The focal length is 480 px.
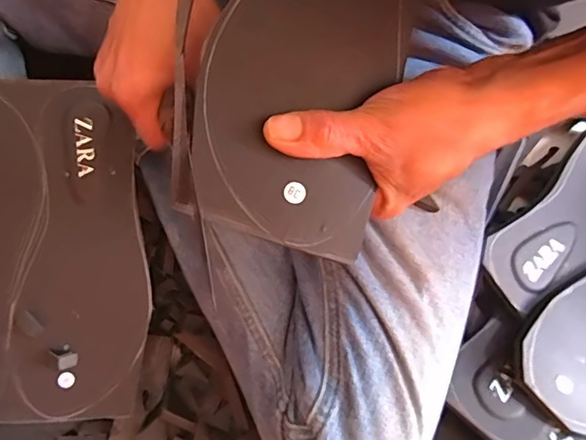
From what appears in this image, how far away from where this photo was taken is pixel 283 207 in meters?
0.24

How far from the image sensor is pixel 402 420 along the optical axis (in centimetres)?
32.8

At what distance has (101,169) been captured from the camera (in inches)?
13.68

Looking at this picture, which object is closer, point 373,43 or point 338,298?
point 373,43

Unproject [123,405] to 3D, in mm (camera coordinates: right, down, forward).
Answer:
(-129, 138, 358)

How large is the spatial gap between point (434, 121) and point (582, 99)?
8.1 centimetres

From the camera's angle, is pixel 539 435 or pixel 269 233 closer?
pixel 269 233

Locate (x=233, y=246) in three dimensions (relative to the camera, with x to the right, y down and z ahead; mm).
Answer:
(-48, 19, 368)

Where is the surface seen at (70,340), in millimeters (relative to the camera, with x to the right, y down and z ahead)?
(-168, 90, 347)

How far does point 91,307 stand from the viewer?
0.35 m

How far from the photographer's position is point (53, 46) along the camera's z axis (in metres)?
0.38

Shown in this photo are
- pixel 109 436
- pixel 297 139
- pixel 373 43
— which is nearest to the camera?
pixel 297 139

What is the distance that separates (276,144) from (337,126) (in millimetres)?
30

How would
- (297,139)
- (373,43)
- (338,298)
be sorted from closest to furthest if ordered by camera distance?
(297,139) → (373,43) → (338,298)

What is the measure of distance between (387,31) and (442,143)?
2.62 inches

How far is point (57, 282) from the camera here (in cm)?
34.3

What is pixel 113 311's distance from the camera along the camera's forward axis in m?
0.35

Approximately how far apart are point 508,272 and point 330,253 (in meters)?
0.24

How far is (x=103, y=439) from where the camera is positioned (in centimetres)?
38.1

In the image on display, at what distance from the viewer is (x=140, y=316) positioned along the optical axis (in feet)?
1.18

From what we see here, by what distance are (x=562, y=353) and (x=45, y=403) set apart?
0.39m

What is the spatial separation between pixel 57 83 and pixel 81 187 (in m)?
0.08

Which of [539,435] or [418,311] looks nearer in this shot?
[418,311]
